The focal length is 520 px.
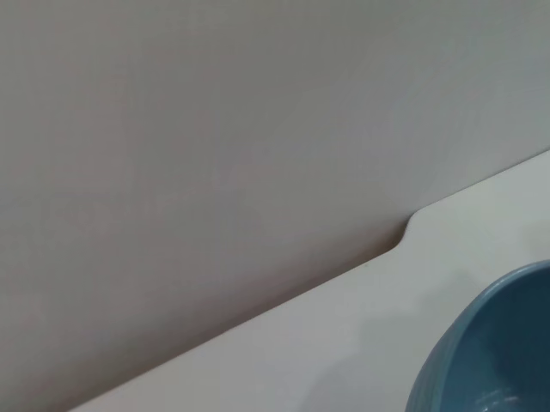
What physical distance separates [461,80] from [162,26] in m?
0.233

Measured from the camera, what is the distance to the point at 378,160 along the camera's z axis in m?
0.371

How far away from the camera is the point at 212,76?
25.0 cm

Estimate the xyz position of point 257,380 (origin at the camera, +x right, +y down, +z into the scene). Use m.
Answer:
(-0.007, 0.106, 0.323)

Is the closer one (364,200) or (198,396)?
(198,396)

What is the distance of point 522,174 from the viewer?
50.3 cm

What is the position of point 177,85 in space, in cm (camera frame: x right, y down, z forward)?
(-4.2, -5.7, 24.1)

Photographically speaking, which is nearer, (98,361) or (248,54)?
(248,54)

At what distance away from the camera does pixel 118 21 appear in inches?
8.24

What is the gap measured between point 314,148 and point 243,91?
0.074 metres

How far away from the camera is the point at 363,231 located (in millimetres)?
418

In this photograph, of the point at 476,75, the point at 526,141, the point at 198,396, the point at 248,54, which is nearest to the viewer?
the point at 248,54

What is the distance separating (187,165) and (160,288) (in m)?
0.088

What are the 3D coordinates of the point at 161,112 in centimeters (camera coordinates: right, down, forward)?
(-5.0, -4.5, 24.5)

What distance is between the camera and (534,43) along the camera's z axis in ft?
1.298

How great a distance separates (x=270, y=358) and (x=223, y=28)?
20.3 centimetres

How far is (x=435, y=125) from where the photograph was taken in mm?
385

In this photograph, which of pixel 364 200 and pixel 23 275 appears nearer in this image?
pixel 23 275

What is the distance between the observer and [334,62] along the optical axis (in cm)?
28.9

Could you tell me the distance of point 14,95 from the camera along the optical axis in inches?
8.03

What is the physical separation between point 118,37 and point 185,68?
0.113 ft

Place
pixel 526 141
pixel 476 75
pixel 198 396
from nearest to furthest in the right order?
pixel 198 396 < pixel 476 75 < pixel 526 141
